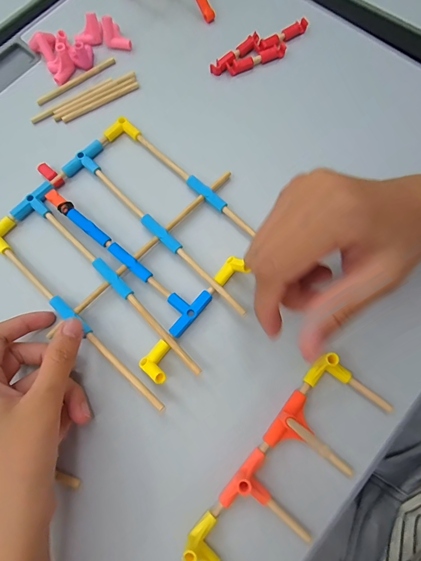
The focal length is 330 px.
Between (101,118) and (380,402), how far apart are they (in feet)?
1.092

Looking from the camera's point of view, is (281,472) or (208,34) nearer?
(281,472)

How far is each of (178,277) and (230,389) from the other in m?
0.094

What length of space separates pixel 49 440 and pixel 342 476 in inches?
7.39

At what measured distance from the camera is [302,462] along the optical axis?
0.225m

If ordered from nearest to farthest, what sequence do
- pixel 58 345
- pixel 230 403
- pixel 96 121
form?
pixel 58 345 < pixel 230 403 < pixel 96 121

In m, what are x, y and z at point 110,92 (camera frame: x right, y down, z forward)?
(-0.095, -0.178, 0.311)

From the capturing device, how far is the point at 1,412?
18.3 centimetres

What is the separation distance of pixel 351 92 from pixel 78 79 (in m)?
0.268

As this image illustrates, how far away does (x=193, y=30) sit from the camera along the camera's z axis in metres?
0.332

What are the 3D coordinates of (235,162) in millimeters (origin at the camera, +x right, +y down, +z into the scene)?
(24, -117, 325)

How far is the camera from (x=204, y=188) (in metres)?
0.274

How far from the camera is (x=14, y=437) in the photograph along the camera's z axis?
6.99 inches

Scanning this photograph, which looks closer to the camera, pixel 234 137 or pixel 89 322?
pixel 89 322

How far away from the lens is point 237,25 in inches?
12.93

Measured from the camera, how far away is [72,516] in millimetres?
221

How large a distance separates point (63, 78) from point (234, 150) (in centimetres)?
17.8

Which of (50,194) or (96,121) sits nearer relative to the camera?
(50,194)

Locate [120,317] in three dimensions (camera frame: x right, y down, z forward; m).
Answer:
(-0.072, 0.030, 0.263)

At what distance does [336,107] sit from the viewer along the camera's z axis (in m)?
0.328

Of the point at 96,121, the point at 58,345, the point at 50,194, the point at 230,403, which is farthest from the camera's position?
the point at 96,121

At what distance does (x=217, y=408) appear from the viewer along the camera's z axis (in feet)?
0.781

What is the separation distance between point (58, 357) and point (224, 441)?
0.126 metres
